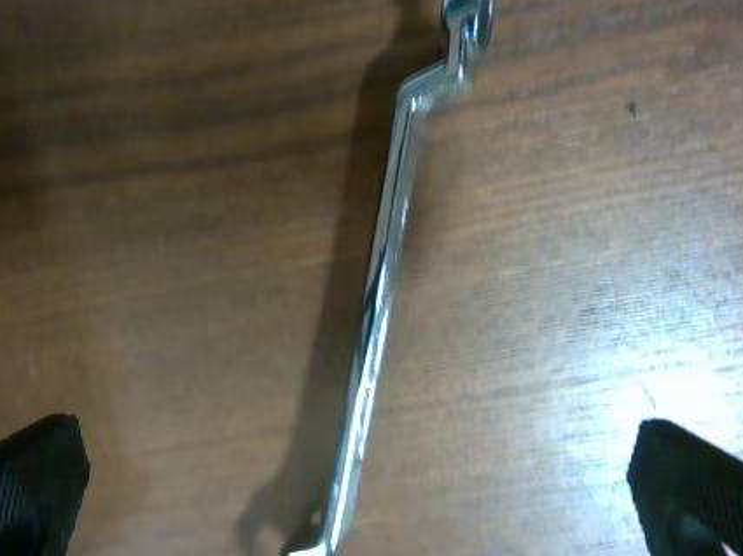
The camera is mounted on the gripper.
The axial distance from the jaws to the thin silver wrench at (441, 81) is 0.06 metres.
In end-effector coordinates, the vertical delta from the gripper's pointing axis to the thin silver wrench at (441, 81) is 0.05 metres up.
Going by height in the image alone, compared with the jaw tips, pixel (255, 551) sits lower.
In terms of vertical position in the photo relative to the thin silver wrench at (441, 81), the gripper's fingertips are further down.
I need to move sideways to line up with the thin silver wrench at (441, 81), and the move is 0.02 metres right.
